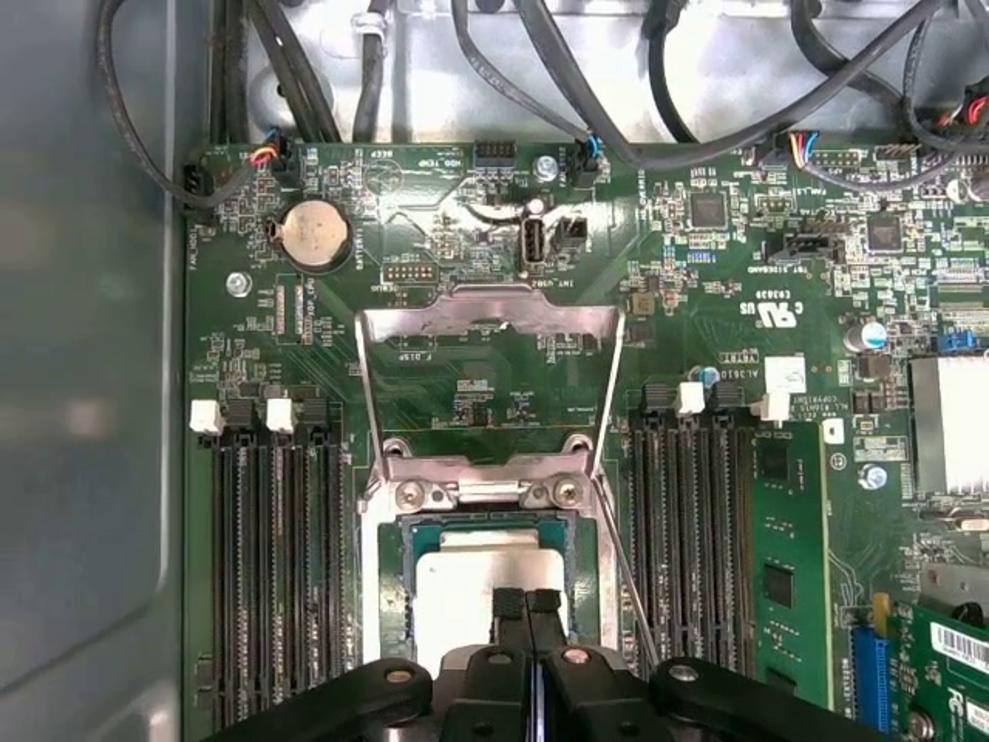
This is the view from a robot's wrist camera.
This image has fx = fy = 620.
Does the coin battery fit in 9 millimetres of space side to side?
no
